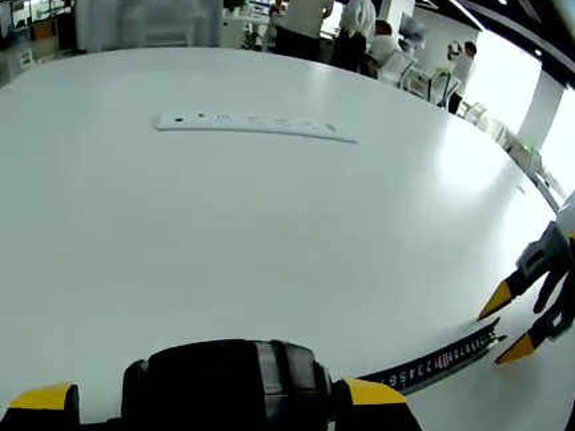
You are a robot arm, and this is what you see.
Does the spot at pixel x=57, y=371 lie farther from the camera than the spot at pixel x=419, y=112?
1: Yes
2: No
2: No
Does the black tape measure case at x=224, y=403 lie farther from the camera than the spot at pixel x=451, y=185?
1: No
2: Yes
1: No
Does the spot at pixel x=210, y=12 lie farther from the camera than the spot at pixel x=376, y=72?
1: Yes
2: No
2: No
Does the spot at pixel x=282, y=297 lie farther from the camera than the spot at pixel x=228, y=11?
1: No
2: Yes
1: No
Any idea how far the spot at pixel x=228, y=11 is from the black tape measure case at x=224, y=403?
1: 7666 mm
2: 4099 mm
2: 4099 mm
